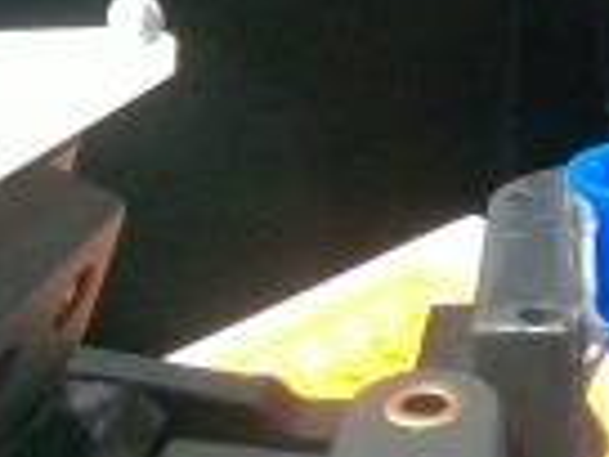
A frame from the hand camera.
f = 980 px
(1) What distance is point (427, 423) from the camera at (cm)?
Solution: Somewhere near 6.8 cm.
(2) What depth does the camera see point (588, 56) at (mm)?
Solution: Looks like 1594 mm.
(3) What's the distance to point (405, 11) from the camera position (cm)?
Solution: I'd say 141.6 cm.
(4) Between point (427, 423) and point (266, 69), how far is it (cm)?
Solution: Just about 129.0 cm.
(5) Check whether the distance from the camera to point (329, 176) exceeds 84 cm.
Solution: yes
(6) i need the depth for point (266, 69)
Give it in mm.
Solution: I'd say 1337 mm.
